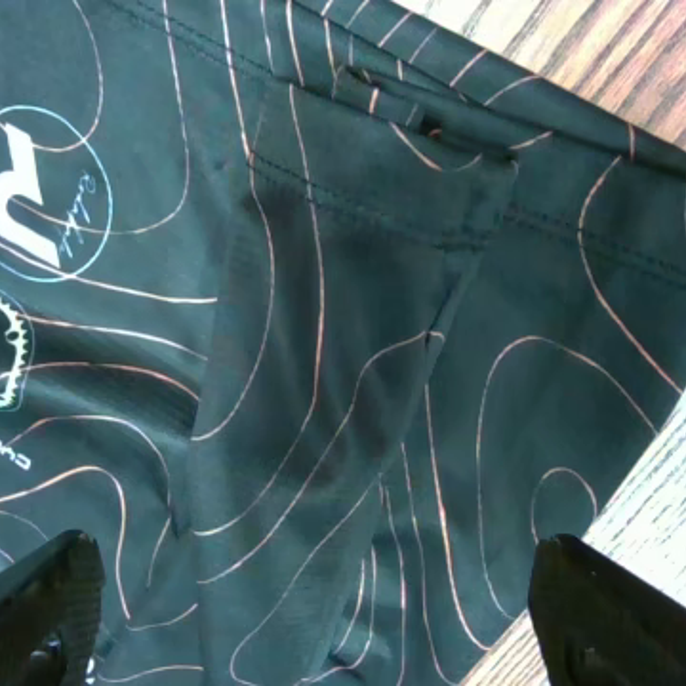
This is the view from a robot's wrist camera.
Prompt: does the gripper's pointing line pass within 0.05 m of the patterned fabric at pixel <212, 282>
Response: Yes.

Prompt: Along the approach axis only, how far from the fingertips to the patterned fabric at pixel <212, 282> in m?
Response: 0.079 m.

